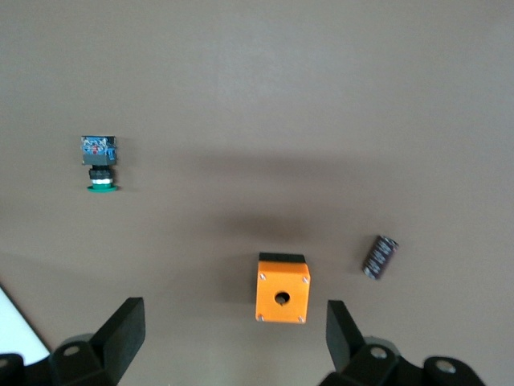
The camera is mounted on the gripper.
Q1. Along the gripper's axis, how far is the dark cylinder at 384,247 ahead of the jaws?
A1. Close to 11.4 inches.

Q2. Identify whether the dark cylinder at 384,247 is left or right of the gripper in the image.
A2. Right, I think.

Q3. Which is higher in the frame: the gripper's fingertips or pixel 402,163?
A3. In the frame, pixel 402,163 appears higher than the gripper's fingertips.

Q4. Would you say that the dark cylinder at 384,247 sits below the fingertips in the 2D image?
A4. No.

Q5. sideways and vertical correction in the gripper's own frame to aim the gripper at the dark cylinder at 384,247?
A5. It's 7.9 inches to the right and 2.1 inches down.

